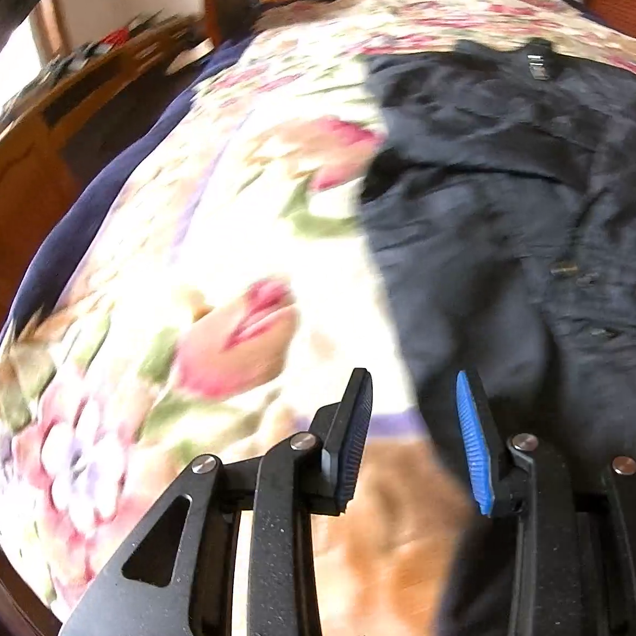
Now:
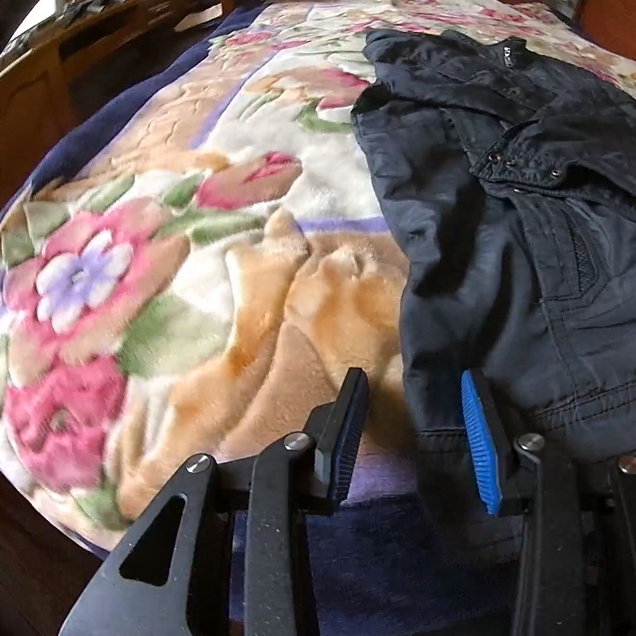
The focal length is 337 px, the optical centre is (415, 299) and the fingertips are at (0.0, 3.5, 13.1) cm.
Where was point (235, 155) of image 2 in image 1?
[215, 282]
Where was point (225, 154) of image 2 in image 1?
[203, 287]
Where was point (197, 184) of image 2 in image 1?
[175, 342]
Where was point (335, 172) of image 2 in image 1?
[342, 325]
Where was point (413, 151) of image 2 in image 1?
[450, 287]
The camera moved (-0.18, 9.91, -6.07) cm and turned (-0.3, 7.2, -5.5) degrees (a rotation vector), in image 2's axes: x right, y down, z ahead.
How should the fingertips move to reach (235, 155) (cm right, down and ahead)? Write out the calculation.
In image 1: (215, 282)
Lens distortion: too large to triangulate
Depth by eye ≈ 23.5 cm
Right of the camera ≈ -15.2 cm
Down from the camera ≈ -12.1 cm
Offset = (right, down, depth) − fingertips = (-15.2, -12.1, 23.5) − (0.0, 3.5, 13.1) = (-15.2, -15.6, 10.4) cm
Between the fingers? no
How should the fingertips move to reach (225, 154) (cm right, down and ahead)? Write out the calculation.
In image 1: (203, 287)
Lens distortion: too large to triangulate
Depth by eye ≈ 23.5 cm
Right of the camera ≈ -16.3 cm
Down from the camera ≈ -12.4 cm
Offset = (right, down, depth) − fingertips = (-16.3, -12.4, 23.5) − (0.0, 3.5, 13.1) = (-16.3, -15.9, 10.4) cm
Between the fingers? no
